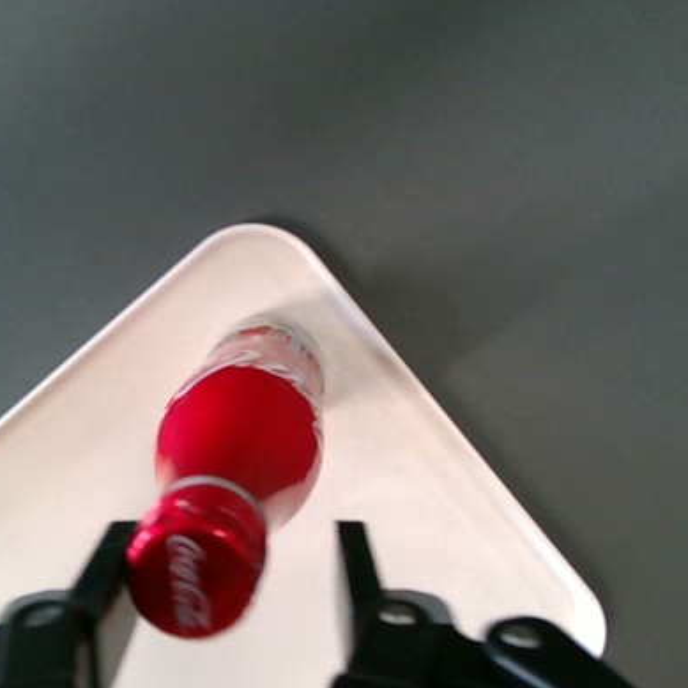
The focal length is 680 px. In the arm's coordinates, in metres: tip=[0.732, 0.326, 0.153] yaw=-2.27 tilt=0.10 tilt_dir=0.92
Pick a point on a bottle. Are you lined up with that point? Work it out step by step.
Bottle: at (241, 430)
Where the gripper would land: (228, 557)
Offset right in the picture: about 0.001 m
Offset up in the picture: about 0.023 m
Picture right, in the arm's axes = (cos(yaw), sin(yaw)) = (cos(-2.27), sin(-2.27)) = (-0.644, -0.765)
Picture up, in the arm's axes = (-sin(yaw), cos(yaw)) = (0.765, -0.644)
Move = offset right * picture right + offset up * picture up = 0.001 * (-0.644, -0.765) + 0.023 * (0.765, -0.644) = (0.017, -0.016) m
New position = tip + move = (0.732, 0.326) + (0.017, -0.016) = (0.749, 0.310) m
Distance to move = sqrt(0.017^2 + (-0.016)^2) = 0.023 m
Lined up (within 0.02 m)? 0.023 >= 0.02, so no
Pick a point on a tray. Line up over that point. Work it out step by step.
Tray: at (441, 483)
Where the gripper would land: (228, 557)
Offset right in the picture: about 0.070 m
Offset up in the picture: about -0.043 m (as if seen from straight overhead; perspective puts the point's pixel above the landing spot)
Picture right, in the arm's axes = (cos(yaw), sin(yaw)) = (cos(-2.27), sin(-2.27)) = (-0.644, -0.765)
Picture up, in the arm's axes = (-sin(yaw), cos(yaw)) = (0.765, -0.644)
Move = offset right * picture right + offset up * picture up = 0.070 * (-0.644, -0.765) + (-0.043) * (0.765, -0.644) = (-0.078, -0.026) m
New position = tip + move = (0.732, 0.326) + (-0.078, -0.026) = (0.654, 0.300) m
Distance to move = sqrt((-0.078)^2 + (-0.026)^2) = 0.082 m
Lined up already (within 0.02 m)? 0.082 >= 0.02, so no
